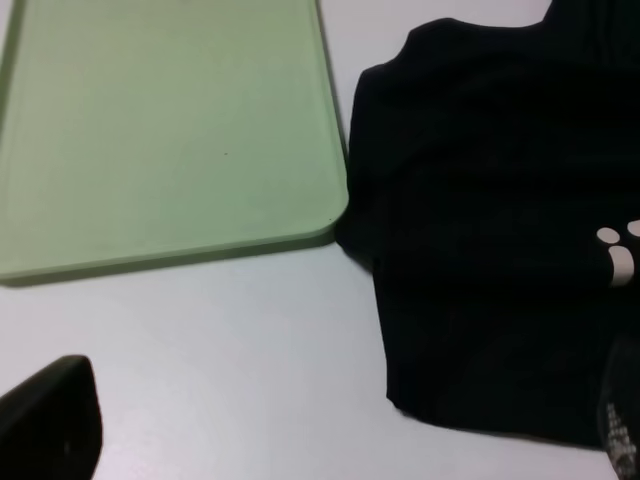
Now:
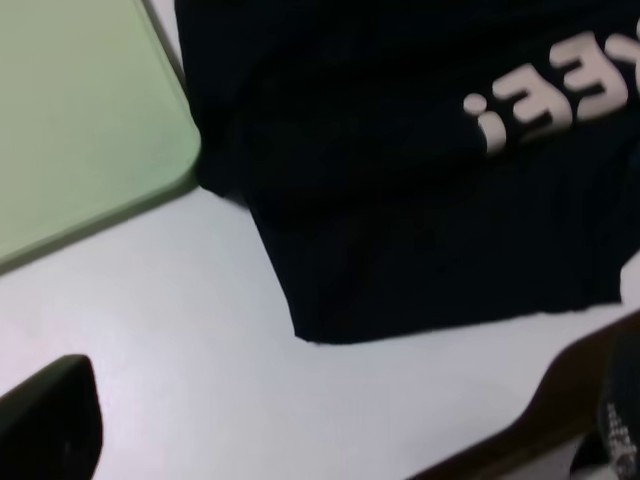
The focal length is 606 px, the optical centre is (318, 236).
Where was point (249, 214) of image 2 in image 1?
[371, 279]
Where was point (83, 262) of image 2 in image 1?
[217, 278]
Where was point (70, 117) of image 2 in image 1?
[243, 160]
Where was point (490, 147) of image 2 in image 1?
[616, 278]
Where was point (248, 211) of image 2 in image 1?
[371, 276]
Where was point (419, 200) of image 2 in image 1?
[534, 309]
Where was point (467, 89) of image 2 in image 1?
[603, 221]
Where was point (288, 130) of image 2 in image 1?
[426, 215]
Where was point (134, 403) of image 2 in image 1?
[223, 413]
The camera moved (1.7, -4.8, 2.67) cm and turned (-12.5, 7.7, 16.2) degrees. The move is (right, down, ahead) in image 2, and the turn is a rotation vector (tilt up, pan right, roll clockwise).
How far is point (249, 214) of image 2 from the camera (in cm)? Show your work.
In image 1: (371, 279)
Lens distortion: small
With the camera's turn undone = (371, 279) rotated by (12.5, -7.7, -16.2) degrees = (281, 143)
Shift in y = 143 - 214 = -71 px
Pixels from centre = 143 - 236 = -93 px
Depth = (focal length * move down - pixels from centre * move ahead) / shift = (606 * (-4.8) - (-93) * 2.67) / (-71) = (-2908.8 - (-248.31)) / (-71) = -2660.49 / (-71) = 37.5 cm
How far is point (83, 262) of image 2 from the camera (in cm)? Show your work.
In image 1: (217, 278)
Lens distortion: small
With the camera's turn undone = (217, 278) rotated by (12.5, -7.7, -16.2) degrees = (129, 185)
Shift in y = 185 - 262 = -77 px
Pixels from centre = 185 - 236 = -51 px
Depth = (focal length * move down - pixels from centre * move ahead) / shift = (606 * (-4.8) - (-51) * 2.67) / (-77) = (-2908.8 - (-136.17)) / (-77) = -2772.63 / (-77) = 36.0 cm
